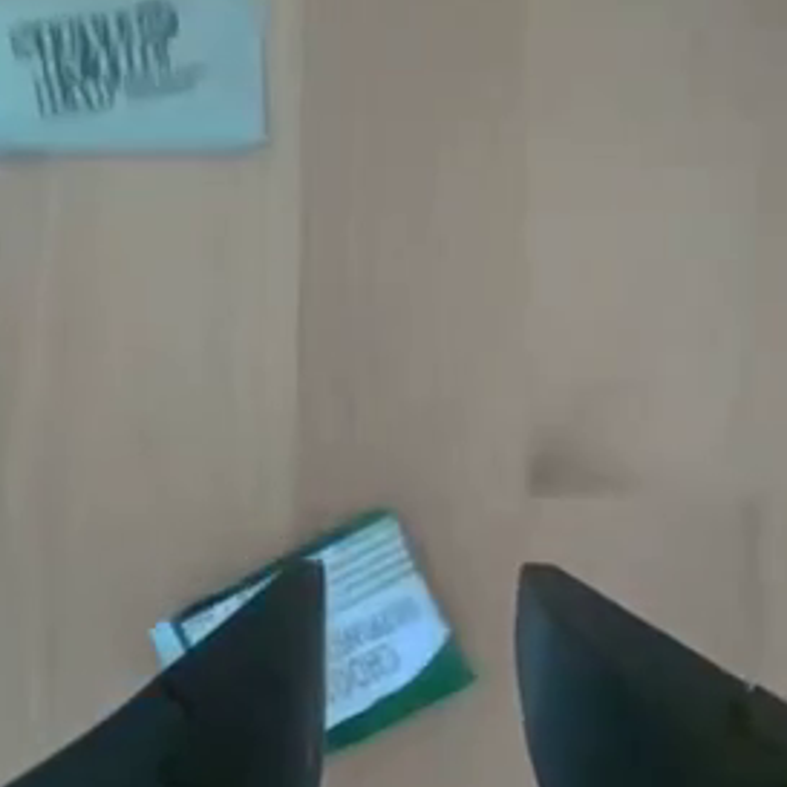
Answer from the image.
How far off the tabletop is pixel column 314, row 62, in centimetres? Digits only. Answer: 0.0
